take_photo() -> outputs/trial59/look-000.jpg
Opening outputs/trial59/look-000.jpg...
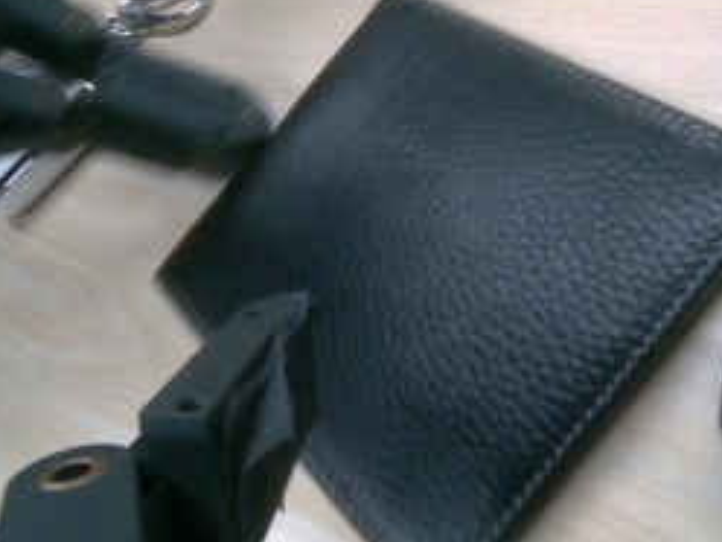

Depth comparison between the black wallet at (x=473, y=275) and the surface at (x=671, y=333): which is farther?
the black wallet at (x=473, y=275)
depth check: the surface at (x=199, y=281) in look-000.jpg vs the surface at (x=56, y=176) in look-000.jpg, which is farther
the surface at (x=56, y=176) in look-000.jpg
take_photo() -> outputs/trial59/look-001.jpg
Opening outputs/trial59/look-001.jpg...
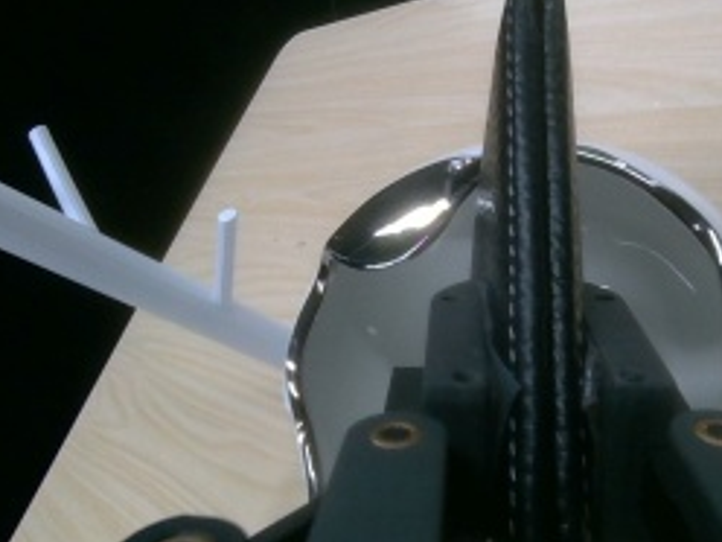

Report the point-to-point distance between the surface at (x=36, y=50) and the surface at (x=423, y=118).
0.501 metres
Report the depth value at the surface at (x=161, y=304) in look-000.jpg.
0.203 metres
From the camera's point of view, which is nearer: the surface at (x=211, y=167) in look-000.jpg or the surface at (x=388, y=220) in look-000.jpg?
the surface at (x=388, y=220) in look-000.jpg
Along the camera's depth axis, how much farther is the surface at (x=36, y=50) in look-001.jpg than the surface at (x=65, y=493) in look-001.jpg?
0.201 metres
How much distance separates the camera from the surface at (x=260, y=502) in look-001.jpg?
0.350 metres
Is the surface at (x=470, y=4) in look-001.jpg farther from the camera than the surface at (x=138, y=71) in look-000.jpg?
yep
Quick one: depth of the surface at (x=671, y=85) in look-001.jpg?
0.276 metres
